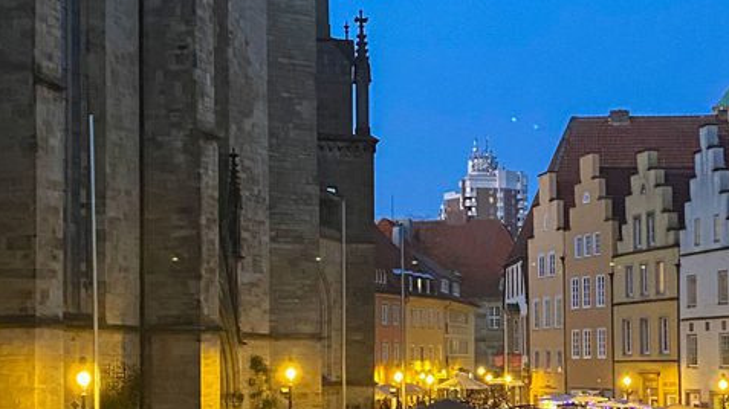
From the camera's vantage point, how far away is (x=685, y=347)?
56396mm

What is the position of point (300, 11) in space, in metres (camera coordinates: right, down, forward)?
(-1.60, -4.83, 44.74)

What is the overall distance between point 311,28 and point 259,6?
3.08 meters

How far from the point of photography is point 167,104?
1343 inches

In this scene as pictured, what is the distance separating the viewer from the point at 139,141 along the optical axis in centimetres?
3411

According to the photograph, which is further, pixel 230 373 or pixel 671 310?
pixel 671 310

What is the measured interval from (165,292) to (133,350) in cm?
125

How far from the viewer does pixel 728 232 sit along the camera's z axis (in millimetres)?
52052

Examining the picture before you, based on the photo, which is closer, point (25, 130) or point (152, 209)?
point (25, 130)

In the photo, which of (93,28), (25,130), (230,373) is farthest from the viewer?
(230,373)

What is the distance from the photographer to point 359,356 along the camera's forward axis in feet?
168

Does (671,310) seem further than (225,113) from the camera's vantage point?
Yes

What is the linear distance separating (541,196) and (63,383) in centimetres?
4728

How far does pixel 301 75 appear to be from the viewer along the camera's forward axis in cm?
4484

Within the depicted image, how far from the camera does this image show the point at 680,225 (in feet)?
188

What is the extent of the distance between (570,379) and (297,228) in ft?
89.5

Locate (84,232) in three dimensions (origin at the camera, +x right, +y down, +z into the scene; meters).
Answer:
(-4.77, 0.48, 30.91)

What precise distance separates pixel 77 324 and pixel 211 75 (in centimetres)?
659

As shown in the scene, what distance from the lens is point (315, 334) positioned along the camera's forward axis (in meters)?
44.2

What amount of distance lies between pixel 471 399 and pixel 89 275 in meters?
47.7

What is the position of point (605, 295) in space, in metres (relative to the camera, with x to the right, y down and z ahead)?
(8.77, 3.31, 64.42)

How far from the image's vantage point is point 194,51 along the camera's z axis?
112 ft

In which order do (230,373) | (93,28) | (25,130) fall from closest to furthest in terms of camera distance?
(25,130), (93,28), (230,373)
